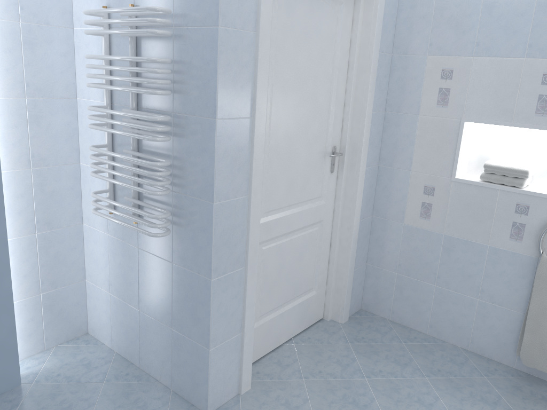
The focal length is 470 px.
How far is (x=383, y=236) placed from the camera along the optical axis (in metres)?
3.04

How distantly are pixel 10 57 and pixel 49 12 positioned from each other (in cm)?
29

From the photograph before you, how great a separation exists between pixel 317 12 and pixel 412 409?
1.99 metres

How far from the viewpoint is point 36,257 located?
241 centimetres

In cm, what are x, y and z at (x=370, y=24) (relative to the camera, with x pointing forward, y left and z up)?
(257, -53, 98)

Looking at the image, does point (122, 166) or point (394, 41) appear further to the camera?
point (394, 41)

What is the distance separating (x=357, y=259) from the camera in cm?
303

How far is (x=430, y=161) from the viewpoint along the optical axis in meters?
2.77

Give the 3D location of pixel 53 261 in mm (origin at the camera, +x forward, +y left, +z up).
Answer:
(2485, 1153, -298)

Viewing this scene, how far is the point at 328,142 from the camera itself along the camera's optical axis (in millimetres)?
2688

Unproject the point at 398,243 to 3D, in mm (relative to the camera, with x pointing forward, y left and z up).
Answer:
(2986, -790, -244)

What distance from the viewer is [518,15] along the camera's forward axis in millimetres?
2363

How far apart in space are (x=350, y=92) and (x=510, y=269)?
4.32 ft

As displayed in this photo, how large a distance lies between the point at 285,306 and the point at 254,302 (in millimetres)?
528

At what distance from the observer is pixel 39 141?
2293 millimetres

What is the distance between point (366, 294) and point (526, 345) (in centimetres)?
100

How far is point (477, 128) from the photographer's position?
2756 mm

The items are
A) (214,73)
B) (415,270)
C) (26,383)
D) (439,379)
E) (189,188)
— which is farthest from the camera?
(415,270)

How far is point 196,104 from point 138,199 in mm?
600

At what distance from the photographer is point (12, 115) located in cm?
217

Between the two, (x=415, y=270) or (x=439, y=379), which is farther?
(x=415, y=270)

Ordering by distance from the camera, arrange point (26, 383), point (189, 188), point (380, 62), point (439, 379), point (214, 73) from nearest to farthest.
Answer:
1. point (214, 73)
2. point (189, 188)
3. point (26, 383)
4. point (439, 379)
5. point (380, 62)

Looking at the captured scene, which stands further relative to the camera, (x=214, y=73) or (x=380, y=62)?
(x=380, y=62)
